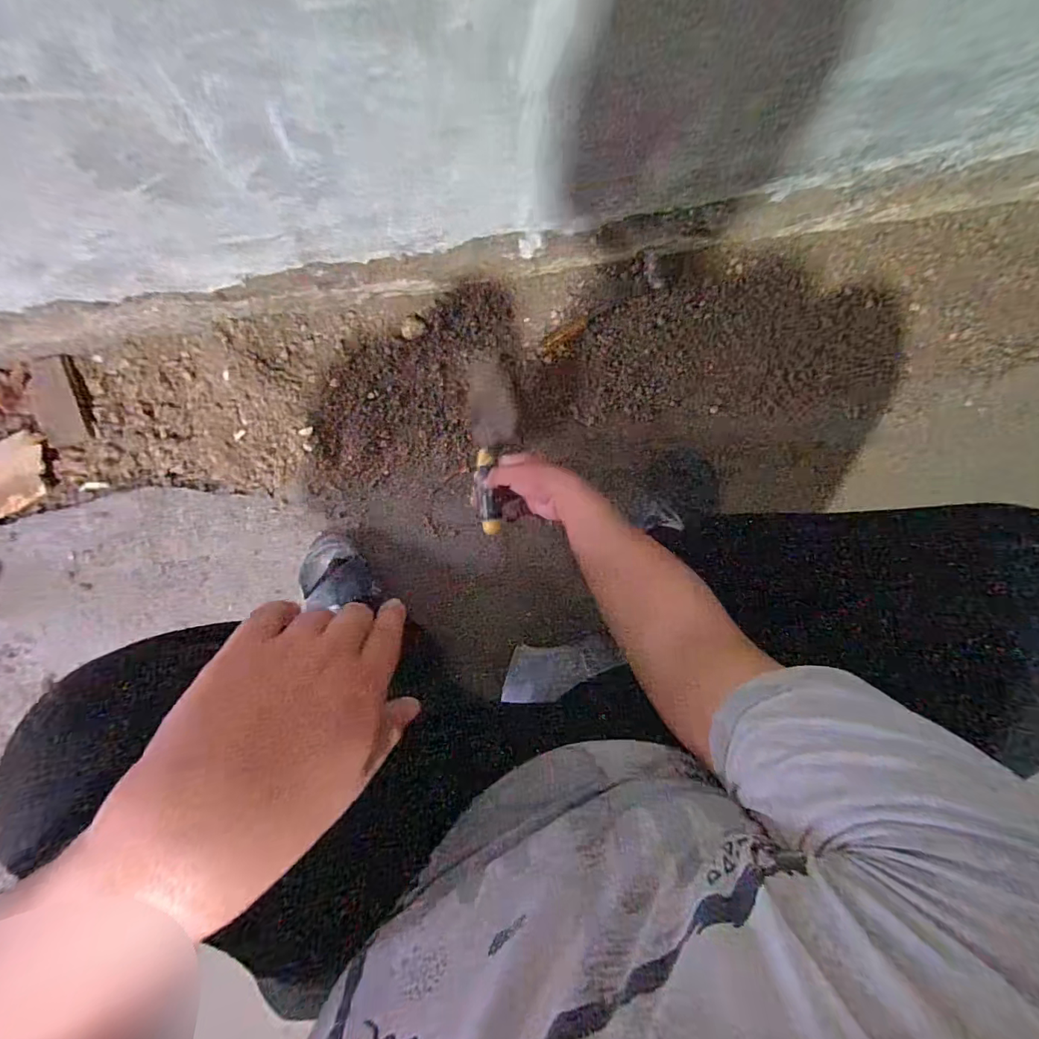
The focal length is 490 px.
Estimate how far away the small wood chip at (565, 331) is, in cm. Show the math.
Opposite edges: (542, 343), (587, 323)
Actual size ≈ 8.1 cm
Size in pixels = √((587 - 542)² + (343 - 323)²) = 49 px
Depth = focal length · actual size / size in pixels = 490 · 8.1 / 49 = 81.0 cm
